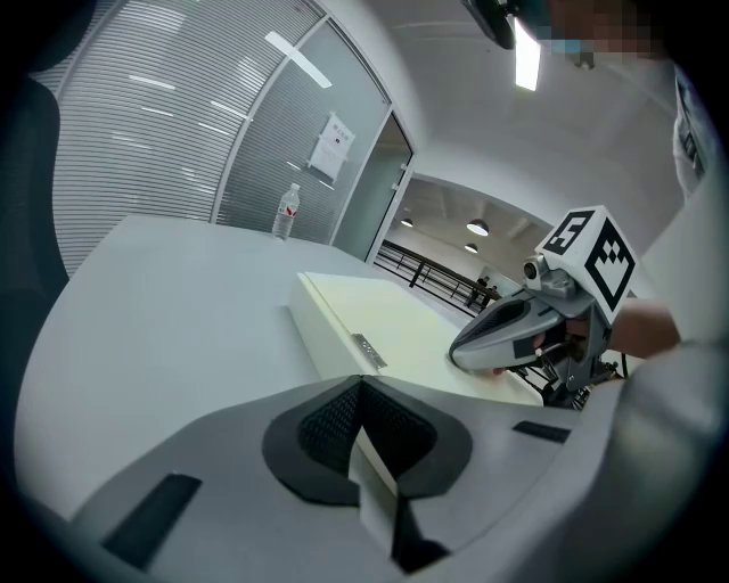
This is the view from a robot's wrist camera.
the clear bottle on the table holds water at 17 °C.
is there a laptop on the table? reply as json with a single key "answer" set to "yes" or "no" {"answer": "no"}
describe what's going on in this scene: a fisheye view shows a pale yellow box-like object with a small metal piece on it, resting on a white table, with a gripper in the foreground and another hand-held one at the right. a clear plastic bottle stands near the back of the table. behind it are glass partitions with a paper notice, and a railing and hanging lamps are visible further off.
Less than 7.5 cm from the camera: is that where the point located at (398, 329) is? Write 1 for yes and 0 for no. 0
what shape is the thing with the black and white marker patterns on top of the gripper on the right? it's shaped like a cube.
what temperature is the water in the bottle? 17 °c
